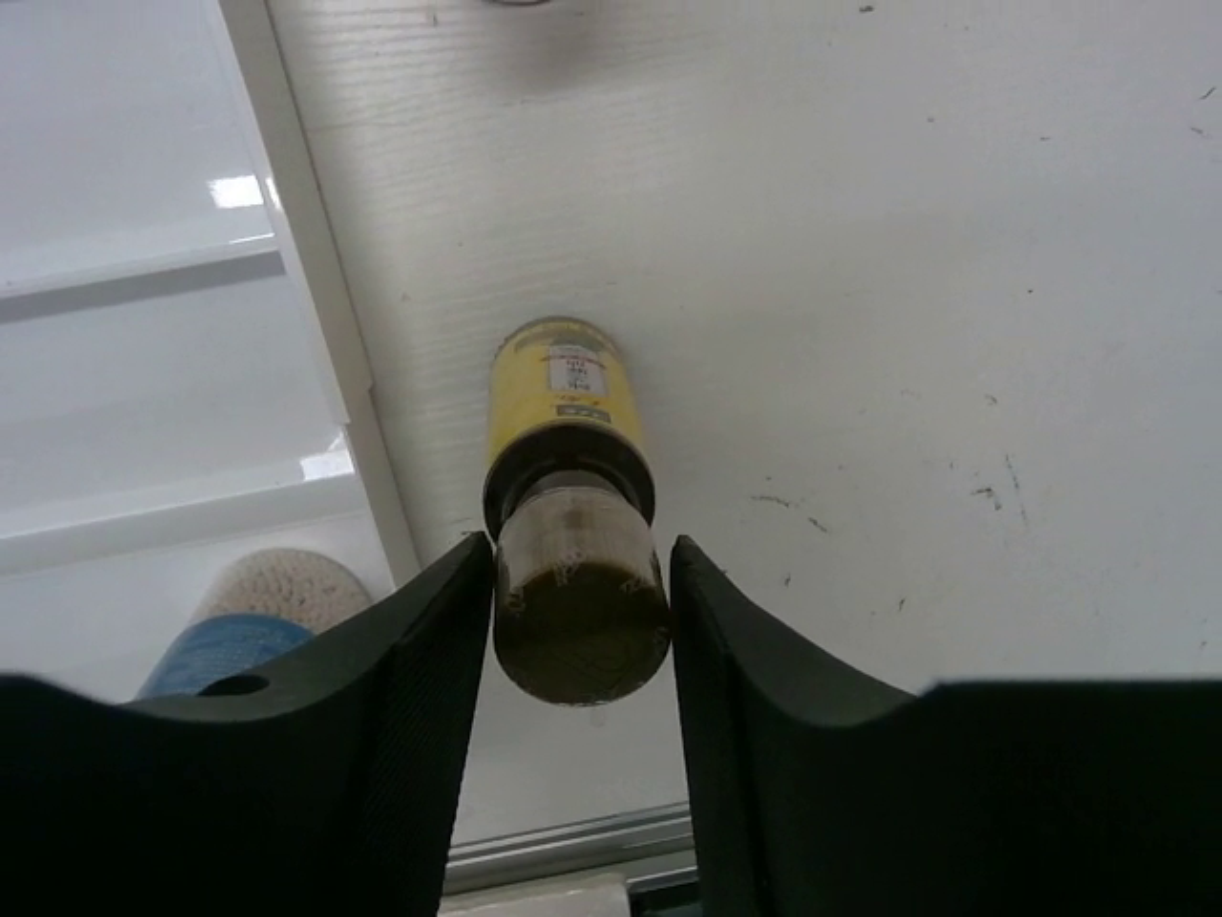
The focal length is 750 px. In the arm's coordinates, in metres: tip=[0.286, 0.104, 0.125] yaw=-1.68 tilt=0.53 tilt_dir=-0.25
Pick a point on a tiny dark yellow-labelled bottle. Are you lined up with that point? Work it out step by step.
Tiny dark yellow-labelled bottle: pixel (583, 612)
Spot straight below the gripper: (579, 553)
Offset right in the picture ≈ -0.001 m
Offset up in the picture ≈ 0.005 m, ignoring height (the point only appears below the landing spot because of the viewpoint)
Picture right, in the arm's axes = (cos(yaw), sin(yaw)) = (cos(-1.68), sin(-1.68)) = (-0.109, -0.994)
Picture up, in the arm's axes = (-sin(yaw), cos(yaw)) = (0.994, -0.109)
Move = offset right · picture right + offset up · picture up = -0.001 · (-0.109, -0.994) + 0.005 · (0.994, -0.109) = (0.005, 0.000) m
Target = tip + move = (0.286, 0.104) + (0.005, 0.000) = (0.291, 0.104) m
Length of the move = √(0.005² + 0.000²) = 0.005 m
Lined up (within 0.02 m)? 0.005 < 0.02, so yes
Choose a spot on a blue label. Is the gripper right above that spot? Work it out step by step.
Blue label: pixel (218, 648)
Spot straight below the gripper: (579, 553)
Offset right in the picture ≈ -0.101 m
Offset up in the picture ≈ -0.055 m
Picture right, in the arm's axes = (cos(yaw), sin(yaw)) = (cos(-1.68), sin(-1.68)) = (-0.109, -0.994)
Picture up, in the arm's axes = (-sin(yaw), cos(yaw)) = (0.994, -0.109)
Move = offset right · picture right + offset up · picture up = -0.101 · (-0.109, -0.994) + (-0.055) · (0.994, -0.109) = (-0.044, 0.106) m
Target = tip + move = (0.286, 0.104) + (-0.044, 0.106) = (0.242, 0.210) m
Length of the move = √((-0.044)² + 0.106²) = 0.115 m
Lined up (within 0.02 m)? 0.115 ≥ 0.02, so no
